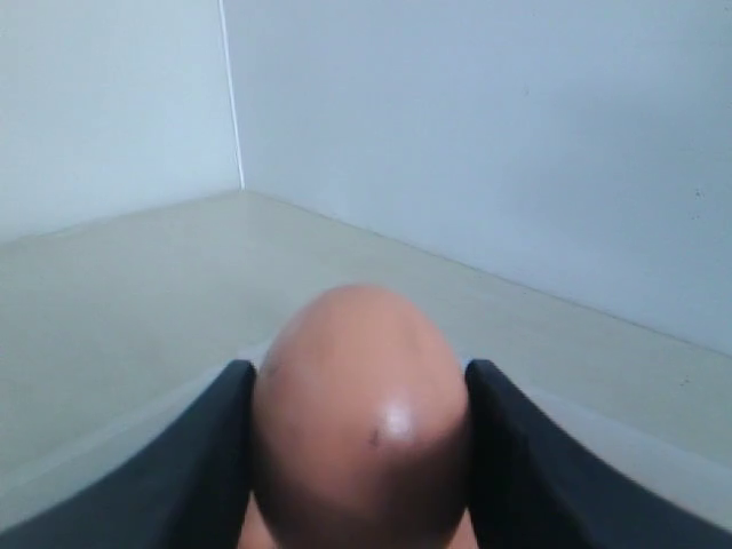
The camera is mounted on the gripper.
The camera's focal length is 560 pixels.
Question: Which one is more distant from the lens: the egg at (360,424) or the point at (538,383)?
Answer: The point at (538,383)

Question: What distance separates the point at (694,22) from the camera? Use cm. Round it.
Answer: Around 36 cm

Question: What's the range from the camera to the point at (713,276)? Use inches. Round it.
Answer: Around 16 in

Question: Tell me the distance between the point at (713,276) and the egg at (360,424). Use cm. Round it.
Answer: Around 40 cm

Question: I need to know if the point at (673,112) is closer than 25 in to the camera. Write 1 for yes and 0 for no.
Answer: 1

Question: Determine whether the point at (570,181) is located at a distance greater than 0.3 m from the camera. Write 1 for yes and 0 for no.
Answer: 1

